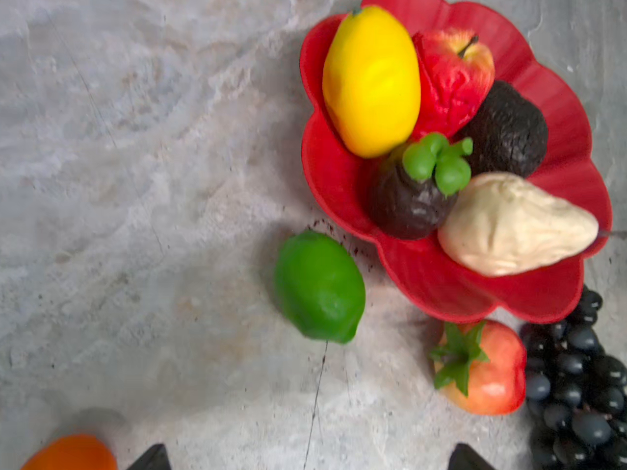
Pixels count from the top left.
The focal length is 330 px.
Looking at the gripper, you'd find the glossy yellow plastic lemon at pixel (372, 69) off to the right in this shot.
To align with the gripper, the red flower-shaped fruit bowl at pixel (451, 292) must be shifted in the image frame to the left.
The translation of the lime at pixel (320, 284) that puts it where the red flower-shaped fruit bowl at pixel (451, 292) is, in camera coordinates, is 87 mm to the right, 7 mm down and 35 mm forward.
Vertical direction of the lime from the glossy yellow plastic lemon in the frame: down
